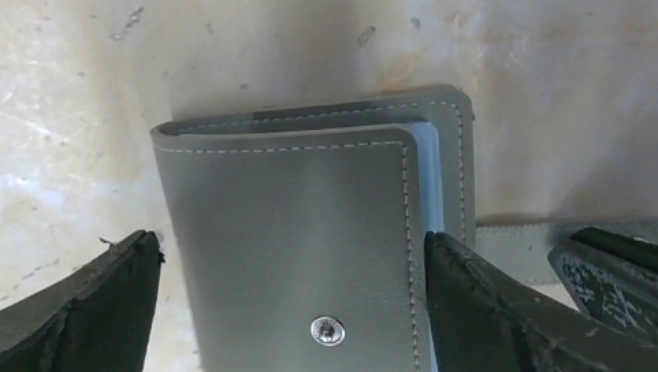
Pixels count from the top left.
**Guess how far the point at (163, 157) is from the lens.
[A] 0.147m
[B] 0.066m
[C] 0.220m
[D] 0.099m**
[A] 0.147m

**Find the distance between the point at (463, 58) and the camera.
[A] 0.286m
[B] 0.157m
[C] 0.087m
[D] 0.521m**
[B] 0.157m

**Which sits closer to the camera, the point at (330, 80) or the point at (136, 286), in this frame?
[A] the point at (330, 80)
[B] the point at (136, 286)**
[B] the point at (136, 286)

